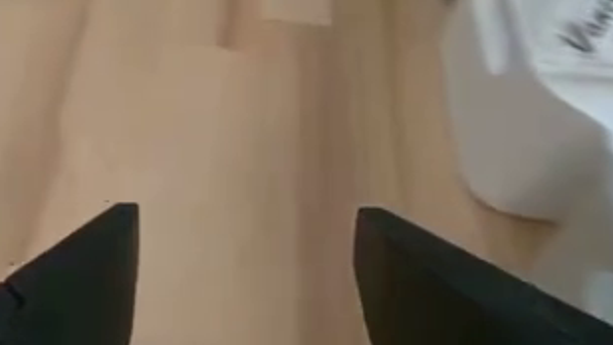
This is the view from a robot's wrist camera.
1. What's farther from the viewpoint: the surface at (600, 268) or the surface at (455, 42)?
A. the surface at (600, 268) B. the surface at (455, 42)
B
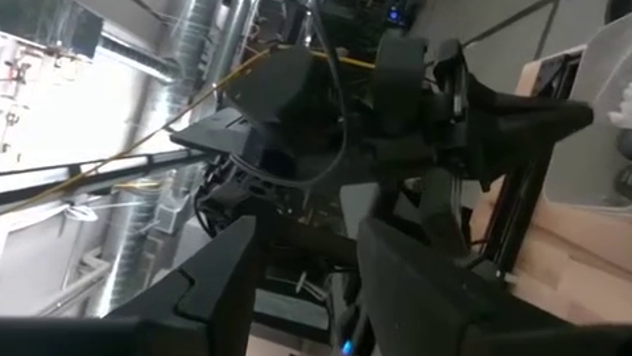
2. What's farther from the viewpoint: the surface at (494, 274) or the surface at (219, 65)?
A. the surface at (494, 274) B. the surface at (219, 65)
B
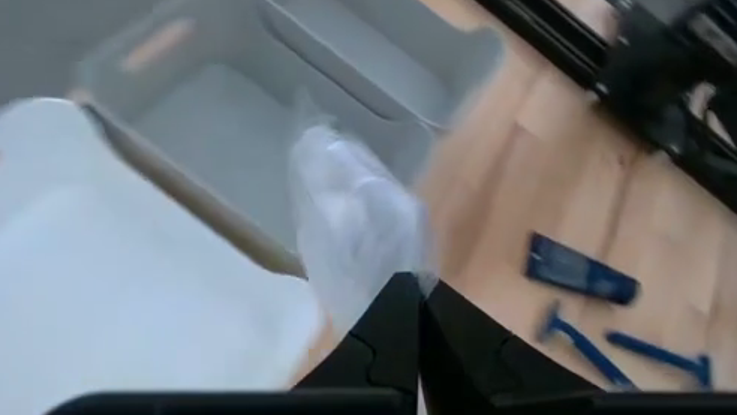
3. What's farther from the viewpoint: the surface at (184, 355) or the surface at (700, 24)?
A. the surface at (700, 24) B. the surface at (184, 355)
A
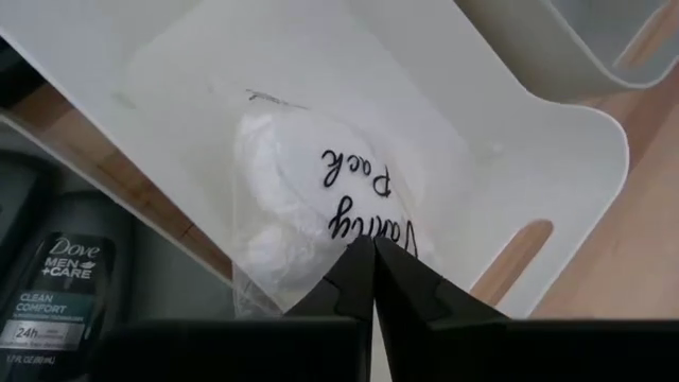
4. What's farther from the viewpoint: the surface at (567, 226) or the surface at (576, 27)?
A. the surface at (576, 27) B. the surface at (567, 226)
A
